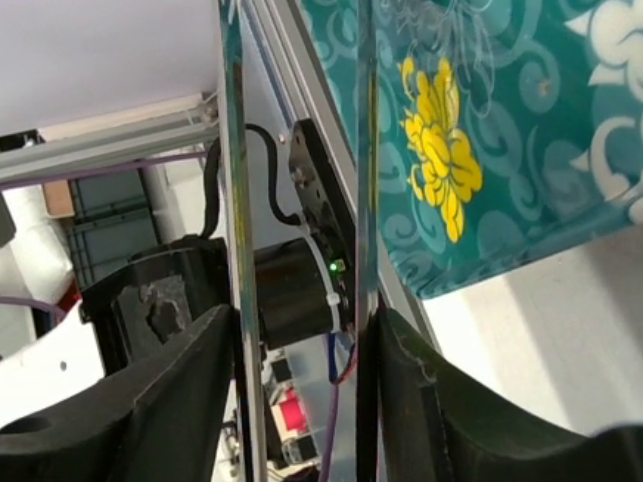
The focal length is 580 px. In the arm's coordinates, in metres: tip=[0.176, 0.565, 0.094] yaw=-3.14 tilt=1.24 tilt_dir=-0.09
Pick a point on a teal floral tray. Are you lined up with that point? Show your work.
Teal floral tray: at (589, 44)
Spot straight below the gripper: (490, 264)
Offset right in the image ≈ -0.002 m
Offset up in the image ≈ 0.062 m
Image right, in the arm's axes = (cos(yaw), sin(yaw)) = (cos(-3.14), sin(-3.14)) = (-1.000, -0.002)
Image up, in the arm's axes = (-sin(yaw), cos(yaw)) = (0.002, -1.000)
Move = offset right × image right + offset up × image up = -0.002 × (-1.000, -0.002) + 0.062 × (0.002, -1.000) = (0.002, -0.062) m
Target = tip + move = (0.176, 0.565) + (0.002, -0.062) = (0.178, 0.503) m
Length of the move = √(0.002² + (-0.062)²) = 0.062 m
Lined up (within 0.02 m)? 0.062 ≥ 0.02, so no
